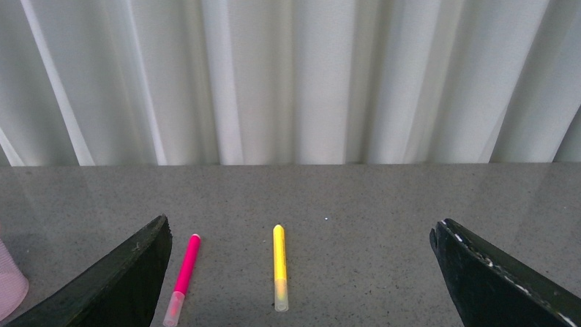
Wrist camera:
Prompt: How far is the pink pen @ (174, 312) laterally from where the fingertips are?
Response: 123 millimetres left

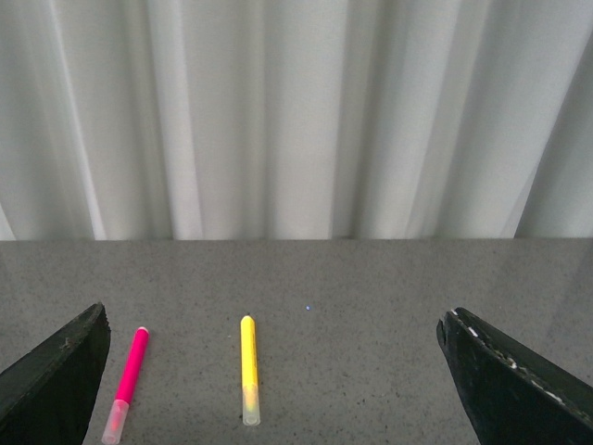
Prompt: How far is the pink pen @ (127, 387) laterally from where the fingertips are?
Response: 122 millimetres left

